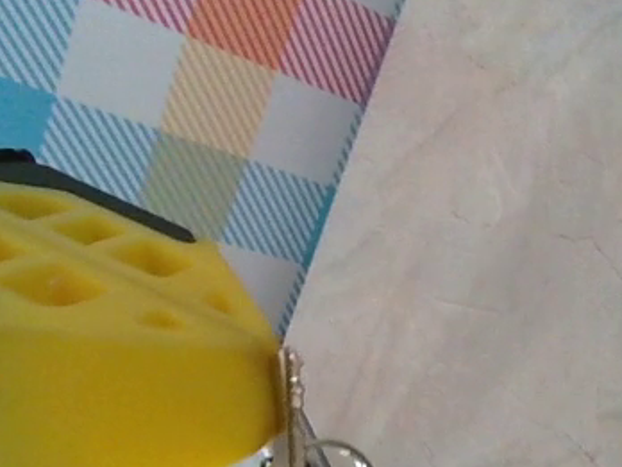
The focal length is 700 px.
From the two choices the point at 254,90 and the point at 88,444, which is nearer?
the point at 88,444

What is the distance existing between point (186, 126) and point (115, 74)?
0.241 ft

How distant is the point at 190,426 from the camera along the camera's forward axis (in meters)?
0.09

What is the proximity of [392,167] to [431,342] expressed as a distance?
181 mm

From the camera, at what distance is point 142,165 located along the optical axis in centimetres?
68.8

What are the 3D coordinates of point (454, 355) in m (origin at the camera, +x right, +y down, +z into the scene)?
(0.084, 0.071, 0.402)

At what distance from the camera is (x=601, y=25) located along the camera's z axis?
361mm

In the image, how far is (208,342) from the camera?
9.0 centimetres

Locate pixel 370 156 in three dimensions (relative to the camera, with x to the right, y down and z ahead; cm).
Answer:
(5.3, -6.5, 61.4)

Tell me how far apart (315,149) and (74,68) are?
0.23 m

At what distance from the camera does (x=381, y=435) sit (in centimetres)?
45.8

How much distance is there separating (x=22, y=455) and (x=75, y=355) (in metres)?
0.01

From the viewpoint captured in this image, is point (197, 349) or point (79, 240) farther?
point (79, 240)

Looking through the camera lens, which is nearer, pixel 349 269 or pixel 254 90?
pixel 349 269

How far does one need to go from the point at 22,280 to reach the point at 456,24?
482mm

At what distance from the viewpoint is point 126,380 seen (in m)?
0.09

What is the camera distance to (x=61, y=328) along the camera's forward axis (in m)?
0.09

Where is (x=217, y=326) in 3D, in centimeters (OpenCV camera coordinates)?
(-1.2, 1.2, 9.5)

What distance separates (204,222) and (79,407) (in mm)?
636

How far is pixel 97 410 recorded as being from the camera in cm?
8.5

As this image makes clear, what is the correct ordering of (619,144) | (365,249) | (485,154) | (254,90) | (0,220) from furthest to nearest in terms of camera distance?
(254,90)
(365,249)
(485,154)
(619,144)
(0,220)

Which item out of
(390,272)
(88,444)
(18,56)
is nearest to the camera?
(88,444)

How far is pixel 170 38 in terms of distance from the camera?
66.5 cm
